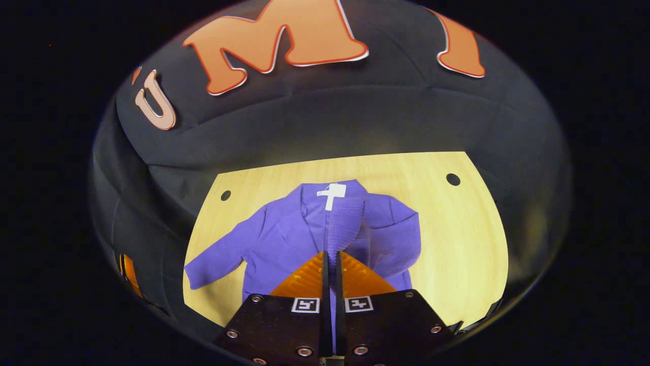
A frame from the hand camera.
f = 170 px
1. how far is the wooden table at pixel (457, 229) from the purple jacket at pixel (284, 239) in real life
47.1 centimetres.
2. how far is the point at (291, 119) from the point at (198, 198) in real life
77.0 centimetres.
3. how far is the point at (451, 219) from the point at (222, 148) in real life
77.3 centimetres.
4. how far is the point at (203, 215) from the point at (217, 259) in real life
25.2 centimetres.
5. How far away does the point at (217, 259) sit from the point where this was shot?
38.0 centimetres.
